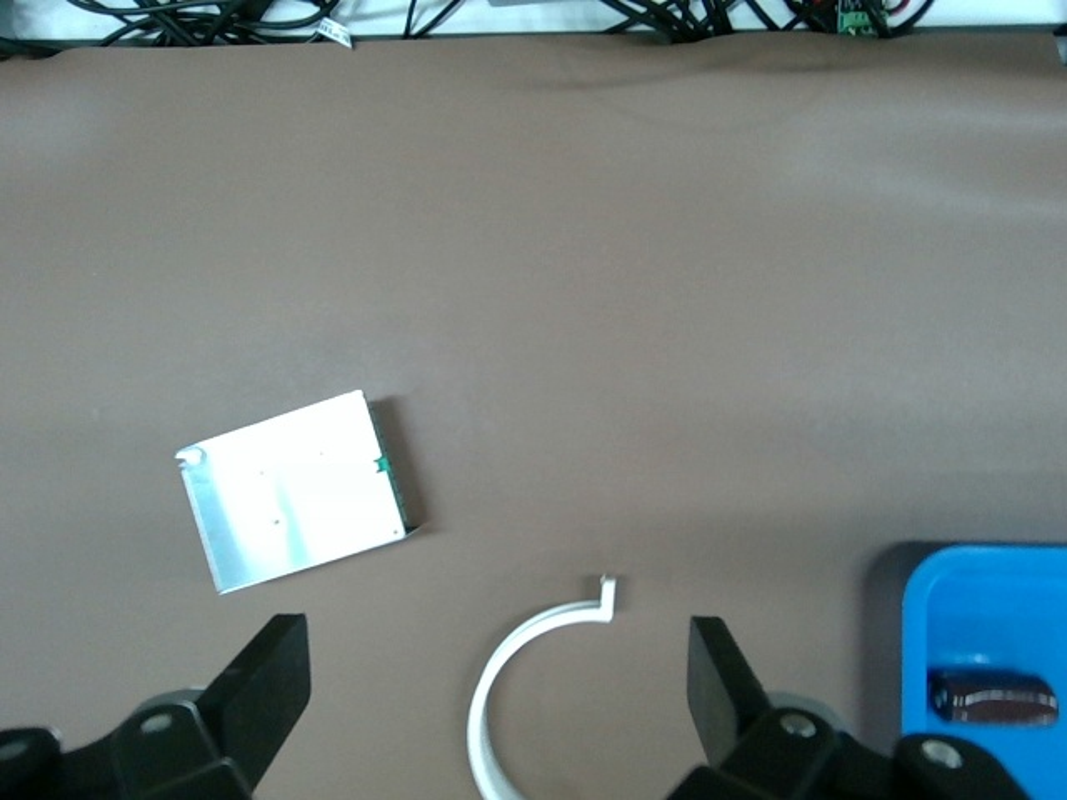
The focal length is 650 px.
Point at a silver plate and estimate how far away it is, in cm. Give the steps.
Location: (294, 489)
Endpoints: (196, 524), (388, 461)
Apparent size = sqrt((388 - 196)**2 + (524 - 461)**2) = 202 px
Physical size ~ 13.3 cm
Distance from the camera = focal length * physical size / apparent size = 650 * 13.3 / 202 = 42.8 cm
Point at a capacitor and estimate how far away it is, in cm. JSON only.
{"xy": [992, 695], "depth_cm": 38.9}
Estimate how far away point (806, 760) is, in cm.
9.5
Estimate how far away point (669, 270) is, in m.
0.434
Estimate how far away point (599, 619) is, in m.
0.409
